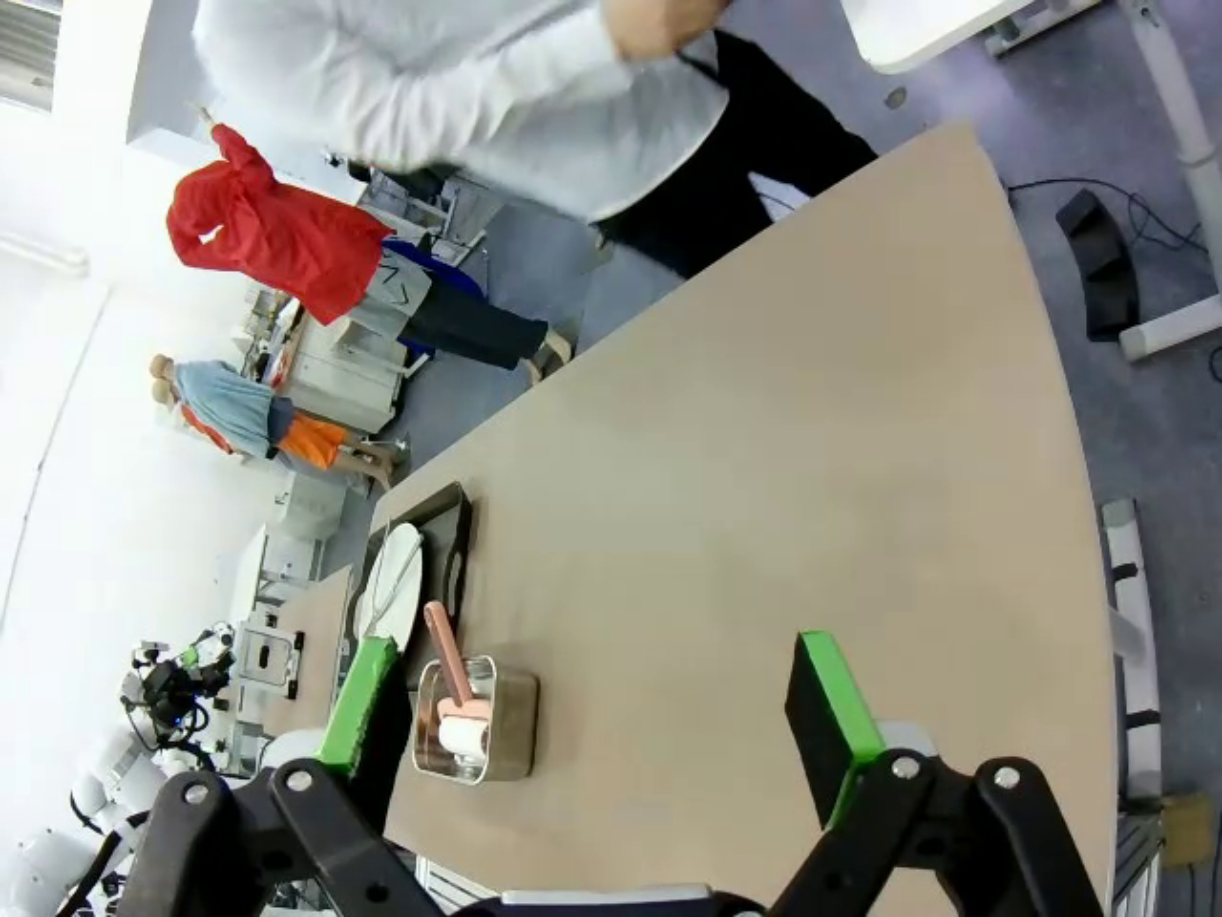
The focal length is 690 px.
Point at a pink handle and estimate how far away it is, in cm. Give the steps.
Position in the image: (434, 612)
Endpoints: (431, 603), (463, 701)
Size in the image = sqrt((463 - 431)^2 + (701 - 603)^2) = 103 px
Real size ≈ 10.5 cm
Depth = focal length * real size / size in the image = 690 * 10.5 / 103 = 70.3 cm
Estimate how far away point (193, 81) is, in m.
2.98
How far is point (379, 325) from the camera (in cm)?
255.3
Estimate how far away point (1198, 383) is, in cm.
87.9
